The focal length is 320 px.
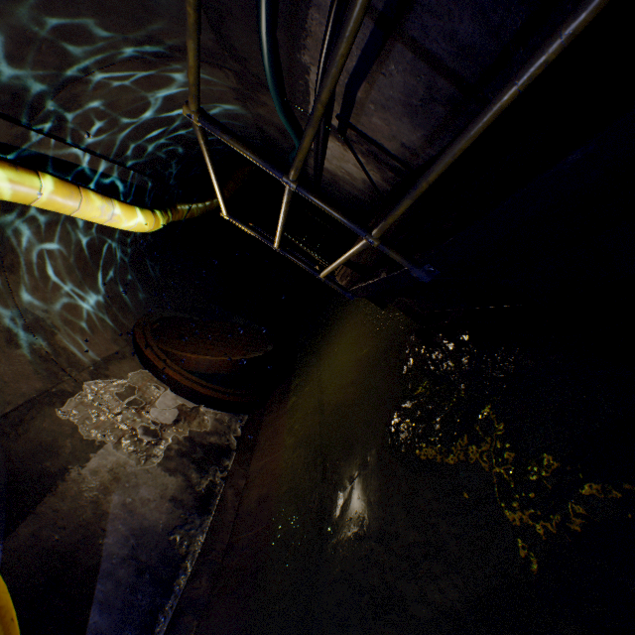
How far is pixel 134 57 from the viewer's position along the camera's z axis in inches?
135

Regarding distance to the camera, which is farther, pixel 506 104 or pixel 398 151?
pixel 398 151

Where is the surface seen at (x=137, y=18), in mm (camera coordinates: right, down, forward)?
(-1624, -2698, 2863)

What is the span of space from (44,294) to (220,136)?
4.64 meters

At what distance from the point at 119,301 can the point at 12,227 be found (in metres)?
2.21

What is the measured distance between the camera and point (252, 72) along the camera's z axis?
3.35 metres

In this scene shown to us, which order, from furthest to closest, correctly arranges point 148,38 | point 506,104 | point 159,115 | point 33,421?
point 159,115 → point 33,421 → point 148,38 → point 506,104

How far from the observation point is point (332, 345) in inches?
255

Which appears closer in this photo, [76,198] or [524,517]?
[524,517]

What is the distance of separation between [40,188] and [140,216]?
5.03ft

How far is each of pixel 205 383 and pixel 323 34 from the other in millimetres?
5075

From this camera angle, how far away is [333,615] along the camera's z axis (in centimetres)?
217

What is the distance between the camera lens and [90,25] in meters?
2.90

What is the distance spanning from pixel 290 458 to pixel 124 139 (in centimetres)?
537

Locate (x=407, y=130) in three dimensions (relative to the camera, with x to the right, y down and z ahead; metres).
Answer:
(0.74, -1.55, 2.63)

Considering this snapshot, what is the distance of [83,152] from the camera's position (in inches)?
171

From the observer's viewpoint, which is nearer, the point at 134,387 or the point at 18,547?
the point at 18,547

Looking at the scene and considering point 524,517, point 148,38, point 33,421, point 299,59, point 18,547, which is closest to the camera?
point 524,517

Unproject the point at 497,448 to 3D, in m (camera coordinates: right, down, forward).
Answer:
(1.00, 0.73, 1.77)

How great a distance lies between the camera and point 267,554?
314 cm

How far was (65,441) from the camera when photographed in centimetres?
358

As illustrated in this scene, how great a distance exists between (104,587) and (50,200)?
4.00 metres

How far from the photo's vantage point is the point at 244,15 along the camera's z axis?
242 cm
